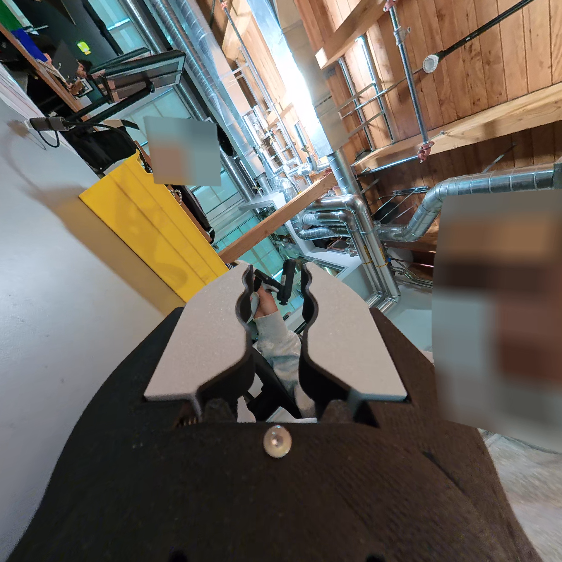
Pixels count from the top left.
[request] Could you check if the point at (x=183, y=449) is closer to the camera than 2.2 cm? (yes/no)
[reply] No.
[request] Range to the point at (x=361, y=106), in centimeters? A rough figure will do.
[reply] Maybe 282 cm.
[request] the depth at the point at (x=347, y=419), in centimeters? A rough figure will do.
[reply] Depth: 6 cm.
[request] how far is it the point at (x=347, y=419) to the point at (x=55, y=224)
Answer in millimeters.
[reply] Close to 278 mm.
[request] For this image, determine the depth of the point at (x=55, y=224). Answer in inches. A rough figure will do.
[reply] Somewhere near 8 in.
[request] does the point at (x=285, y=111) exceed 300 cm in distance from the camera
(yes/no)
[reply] Yes.
